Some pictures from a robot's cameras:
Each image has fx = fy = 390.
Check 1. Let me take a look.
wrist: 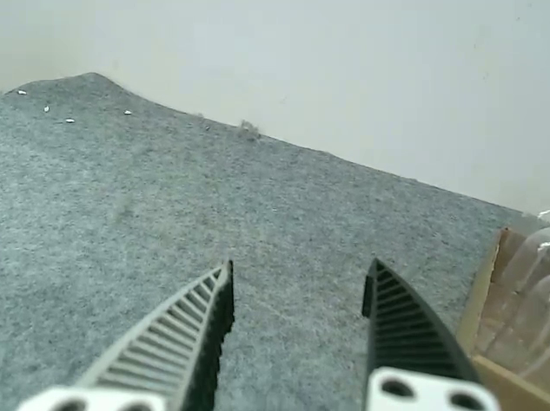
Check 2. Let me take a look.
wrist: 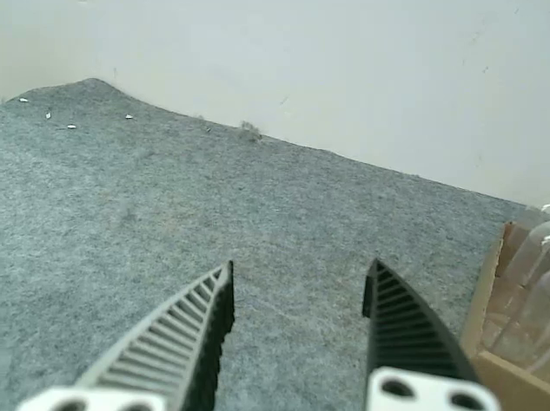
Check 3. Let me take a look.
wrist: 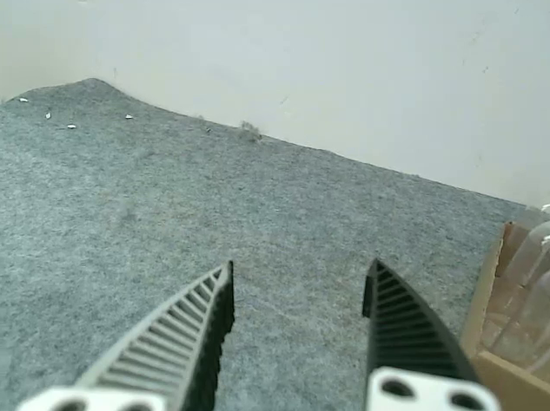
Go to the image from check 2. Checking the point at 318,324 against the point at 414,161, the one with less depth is the point at 318,324.
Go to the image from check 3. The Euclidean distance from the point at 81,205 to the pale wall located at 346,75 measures 33.1 cm.
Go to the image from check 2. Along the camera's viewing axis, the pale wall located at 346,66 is 47.3 cm out.
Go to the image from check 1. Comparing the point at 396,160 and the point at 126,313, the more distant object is the point at 396,160.
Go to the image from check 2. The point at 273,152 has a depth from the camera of 48.6 cm.
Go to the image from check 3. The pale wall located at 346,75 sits 47.9 cm from the camera.
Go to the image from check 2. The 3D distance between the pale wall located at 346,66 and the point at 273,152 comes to 13.5 cm.
